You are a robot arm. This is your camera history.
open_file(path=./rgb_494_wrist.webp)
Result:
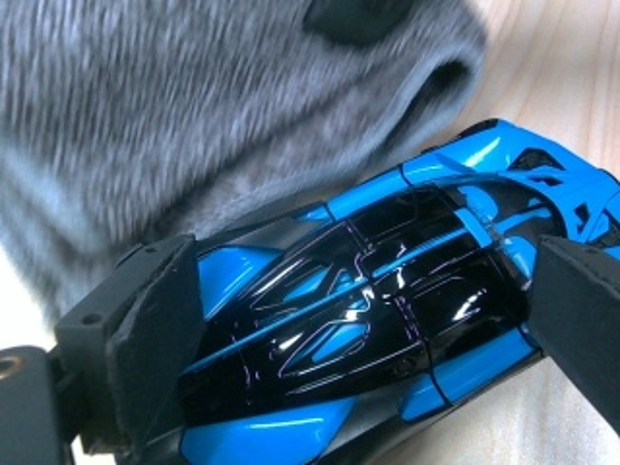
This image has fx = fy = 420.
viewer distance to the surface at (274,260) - 107 millimeters
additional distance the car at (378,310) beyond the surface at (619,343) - 34 millimeters
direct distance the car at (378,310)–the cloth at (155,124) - 74 millimeters
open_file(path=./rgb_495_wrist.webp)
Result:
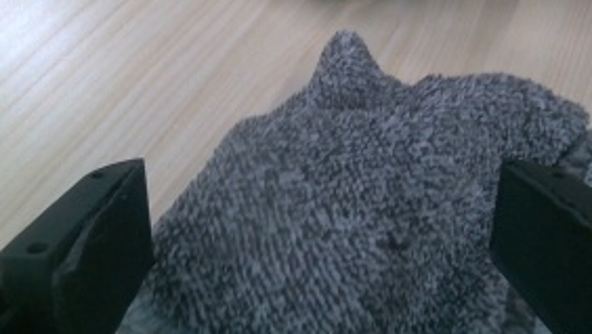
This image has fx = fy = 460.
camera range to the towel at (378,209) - 120 millimeters
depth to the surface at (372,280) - 115 millimeters
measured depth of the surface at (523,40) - 209 millimeters
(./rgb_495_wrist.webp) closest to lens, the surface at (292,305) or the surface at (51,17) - the surface at (292,305)
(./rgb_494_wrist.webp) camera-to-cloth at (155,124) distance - 111 millimeters
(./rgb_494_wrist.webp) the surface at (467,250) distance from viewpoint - 105 millimeters
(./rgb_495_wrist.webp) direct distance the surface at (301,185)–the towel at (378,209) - 21 millimeters
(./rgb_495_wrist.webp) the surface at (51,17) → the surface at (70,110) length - 59 millimeters
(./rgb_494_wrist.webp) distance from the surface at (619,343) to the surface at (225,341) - 70 millimeters
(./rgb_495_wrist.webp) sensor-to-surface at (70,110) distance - 190 millimeters
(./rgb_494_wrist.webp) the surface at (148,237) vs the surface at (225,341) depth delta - 29 millimeters
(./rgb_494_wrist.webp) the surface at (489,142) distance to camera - 128 millimeters
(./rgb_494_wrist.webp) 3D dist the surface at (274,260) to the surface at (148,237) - 37 millimeters
